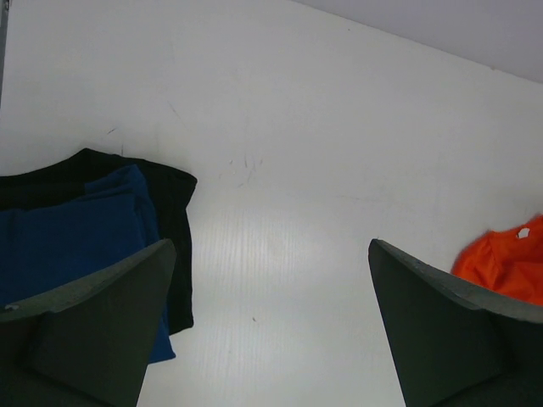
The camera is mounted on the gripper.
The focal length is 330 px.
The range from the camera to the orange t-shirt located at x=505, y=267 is 585mm.
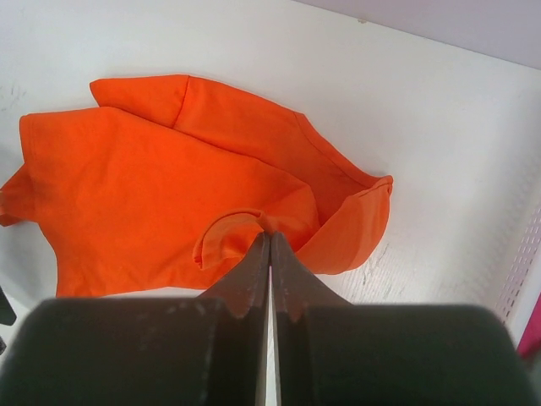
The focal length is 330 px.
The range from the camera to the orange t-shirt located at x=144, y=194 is 426mm.
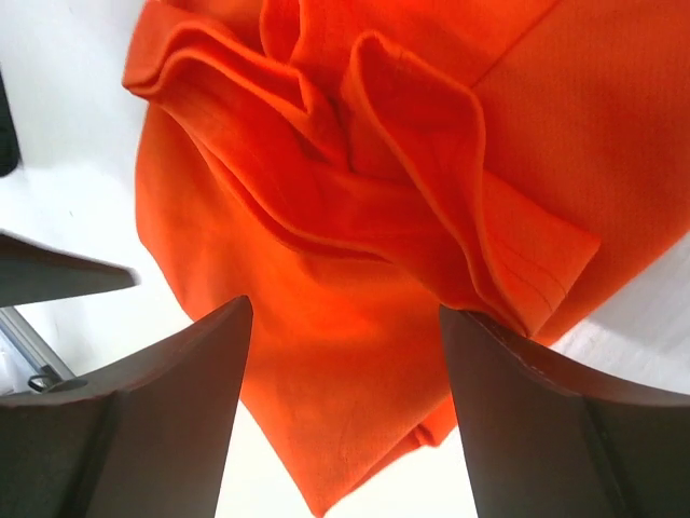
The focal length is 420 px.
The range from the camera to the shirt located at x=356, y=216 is 154mm.
